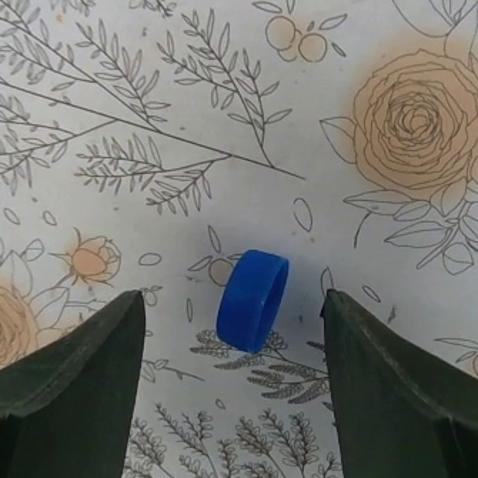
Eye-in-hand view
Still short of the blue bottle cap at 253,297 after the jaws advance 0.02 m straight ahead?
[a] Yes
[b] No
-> b
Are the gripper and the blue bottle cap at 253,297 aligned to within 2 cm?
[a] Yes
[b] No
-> a
